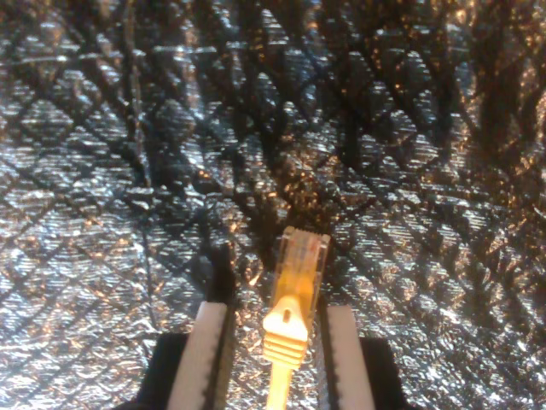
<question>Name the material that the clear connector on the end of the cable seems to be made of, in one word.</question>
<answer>Plastic</answer>
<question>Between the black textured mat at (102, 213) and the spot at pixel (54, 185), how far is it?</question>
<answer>Roughly 12mm</answer>
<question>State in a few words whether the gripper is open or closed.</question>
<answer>It is open.</answer>
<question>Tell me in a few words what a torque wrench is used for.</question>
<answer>Tightening fasteners to a set torque</answer>
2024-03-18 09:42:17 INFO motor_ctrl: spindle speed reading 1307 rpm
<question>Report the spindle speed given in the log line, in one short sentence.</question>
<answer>The spindle speed is 1307 rpm.</answer>
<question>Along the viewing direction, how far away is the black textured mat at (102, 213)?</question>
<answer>Roughly 121mm</answer>
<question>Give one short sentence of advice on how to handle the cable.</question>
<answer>Grip it gently by the connector body and avoid sharply bending the cable or snapping off the latch.</answer>
